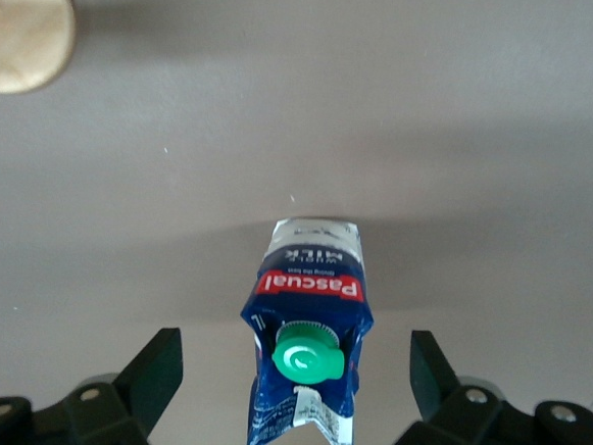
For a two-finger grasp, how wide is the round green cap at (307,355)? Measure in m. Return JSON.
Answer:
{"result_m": 0.033}
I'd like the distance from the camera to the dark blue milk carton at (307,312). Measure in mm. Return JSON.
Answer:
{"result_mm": 200}
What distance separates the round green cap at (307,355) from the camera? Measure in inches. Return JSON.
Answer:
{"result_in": 7.6}
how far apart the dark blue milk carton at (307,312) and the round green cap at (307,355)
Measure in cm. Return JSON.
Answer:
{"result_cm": 2.0}
